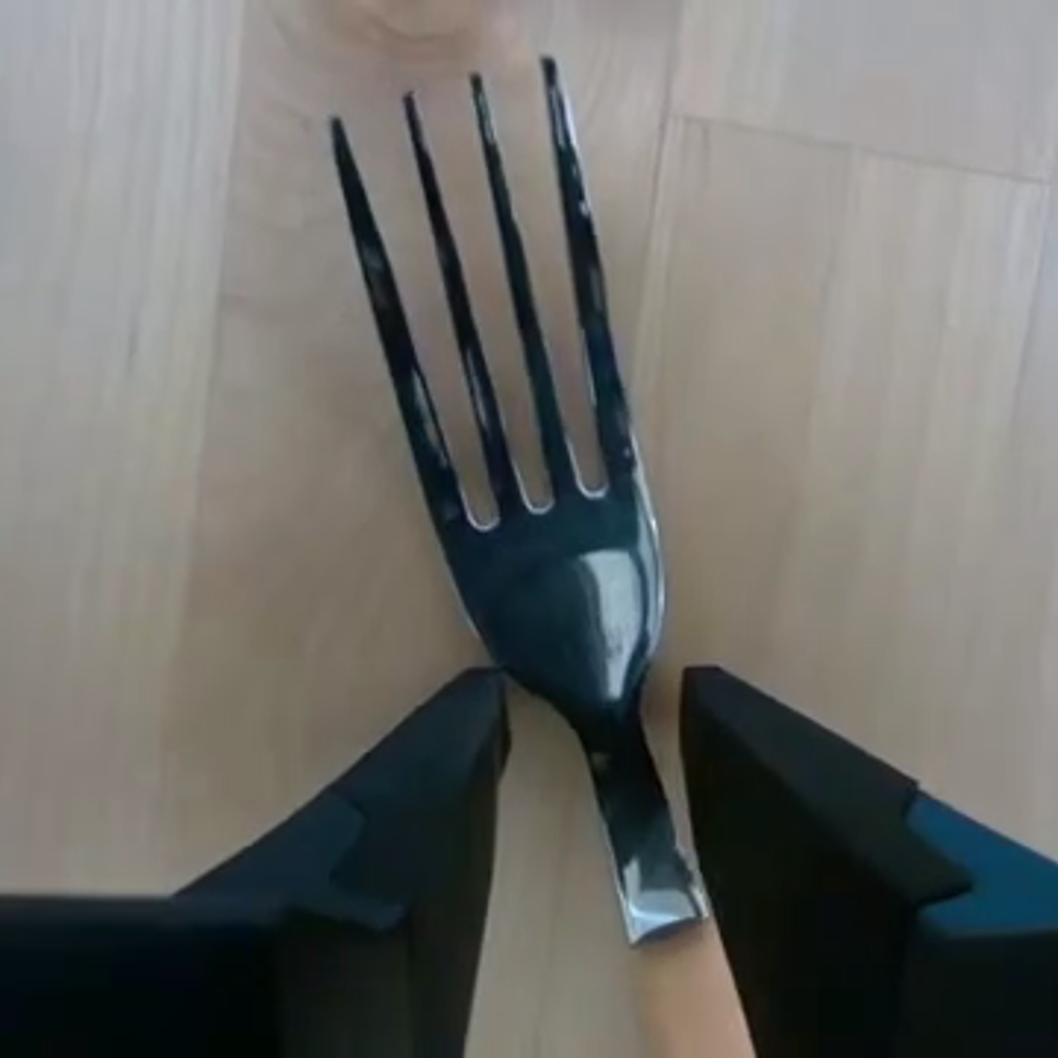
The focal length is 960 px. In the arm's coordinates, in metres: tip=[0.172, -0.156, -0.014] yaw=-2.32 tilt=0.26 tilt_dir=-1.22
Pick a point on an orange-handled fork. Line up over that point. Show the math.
Orange-handled fork: pixel (577, 601)
Going straight down, the gripper lands at: (583, 704)
Offset right in the image ≈ -0.003 m
Offset up in the image ≈ 0.014 m
Image right, in the arm's axes = (cos(yaw), sin(yaw)) = (cos(-2.32), sin(-2.32)) = (-0.681, -0.732)
Image up, in the arm's axes = (-sin(yaw), cos(yaw)) = (0.732, -0.681)
Move = offset right * image right + offset up * image up = -0.003 * (-0.681, -0.732) + 0.014 * (0.732, -0.681) = (0.012, -0.007) m
New position = tip + move = (0.172, -0.156) + (0.012, -0.007) = (0.184, -0.163) m
Length of the move = sqrt(0.012^2 + (-0.007)^2) = 0.014 m
Lined up to begin with (within 0.02 m)? 0.014 < 0.02, so yes
